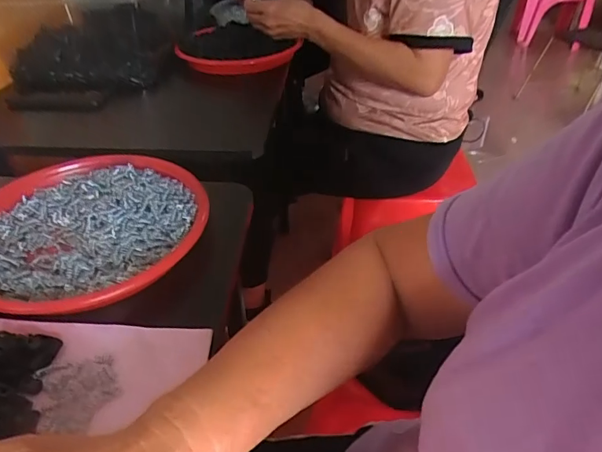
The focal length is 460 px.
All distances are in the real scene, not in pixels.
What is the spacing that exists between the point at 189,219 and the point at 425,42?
0.498m

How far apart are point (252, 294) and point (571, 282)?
105.6cm

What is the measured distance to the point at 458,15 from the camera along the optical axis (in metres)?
0.737

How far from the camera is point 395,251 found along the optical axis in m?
0.367

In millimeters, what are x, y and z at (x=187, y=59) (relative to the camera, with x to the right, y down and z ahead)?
(-200, -294, 809)

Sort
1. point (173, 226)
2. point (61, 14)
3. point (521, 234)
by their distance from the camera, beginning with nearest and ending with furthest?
point (521, 234), point (173, 226), point (61, 14)

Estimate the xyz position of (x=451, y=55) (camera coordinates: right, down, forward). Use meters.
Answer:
(0.250, -0.284, 0.792)

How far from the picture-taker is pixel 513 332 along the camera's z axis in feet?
0.788

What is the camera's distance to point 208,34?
0.910 m

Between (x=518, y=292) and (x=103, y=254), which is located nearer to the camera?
(x=518, y=292)

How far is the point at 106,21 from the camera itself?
0.805 m

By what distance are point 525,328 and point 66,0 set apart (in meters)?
0.998

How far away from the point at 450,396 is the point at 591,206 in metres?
0.120

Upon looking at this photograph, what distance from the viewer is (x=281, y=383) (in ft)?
0.940

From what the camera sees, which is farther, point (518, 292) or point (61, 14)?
point (61, 14)

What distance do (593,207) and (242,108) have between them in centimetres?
78.3

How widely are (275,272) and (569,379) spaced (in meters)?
1.930

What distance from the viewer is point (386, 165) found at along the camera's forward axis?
0.948 m

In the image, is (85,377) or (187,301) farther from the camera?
(187,301)

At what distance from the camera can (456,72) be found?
848 millimetres

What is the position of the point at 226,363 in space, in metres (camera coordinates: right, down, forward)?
(-0.047, 0.086, 0.290)

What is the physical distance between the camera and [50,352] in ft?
1.117

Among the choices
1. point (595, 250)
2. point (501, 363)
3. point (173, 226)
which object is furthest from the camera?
point (173, 226)
